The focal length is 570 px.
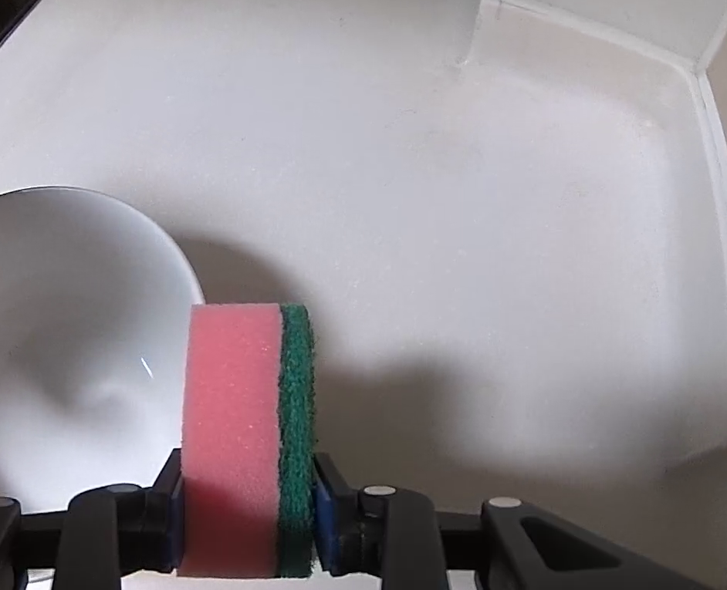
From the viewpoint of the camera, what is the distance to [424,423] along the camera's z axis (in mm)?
246

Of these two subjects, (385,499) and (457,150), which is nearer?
(385,499)

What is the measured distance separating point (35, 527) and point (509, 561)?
72 mm

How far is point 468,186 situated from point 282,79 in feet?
0.434

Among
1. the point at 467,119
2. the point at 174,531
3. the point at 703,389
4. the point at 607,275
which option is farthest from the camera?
the point at 467,119

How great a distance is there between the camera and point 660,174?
32.4 cm

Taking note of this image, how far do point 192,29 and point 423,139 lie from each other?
0.595 ft

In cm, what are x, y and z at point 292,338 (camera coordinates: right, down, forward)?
(-1.6, 1.0, 12.8)

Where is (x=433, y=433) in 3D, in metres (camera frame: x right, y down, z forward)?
(0.031, 0.059, 0.244)

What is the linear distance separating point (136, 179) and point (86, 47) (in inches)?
5.65

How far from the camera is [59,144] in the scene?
12.05 inches

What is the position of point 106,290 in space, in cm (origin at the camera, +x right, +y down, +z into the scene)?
(-9.5, -0.2, 19.8)

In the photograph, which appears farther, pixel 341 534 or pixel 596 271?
pixel 596 271

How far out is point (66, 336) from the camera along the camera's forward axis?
8.48 inches

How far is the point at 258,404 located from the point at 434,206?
0.663 feet

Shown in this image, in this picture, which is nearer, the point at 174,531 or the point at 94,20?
the point at 174,531

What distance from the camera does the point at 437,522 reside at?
85 millimetres

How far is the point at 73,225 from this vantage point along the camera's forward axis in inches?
7.17

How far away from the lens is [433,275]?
0.280 meters

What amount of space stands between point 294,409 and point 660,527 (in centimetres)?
20.9

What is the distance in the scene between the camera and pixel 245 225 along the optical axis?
0.937 feet

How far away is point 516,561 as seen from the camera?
0.071m

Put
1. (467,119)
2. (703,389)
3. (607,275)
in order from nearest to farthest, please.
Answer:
(703,389), (607,275), (467,119)
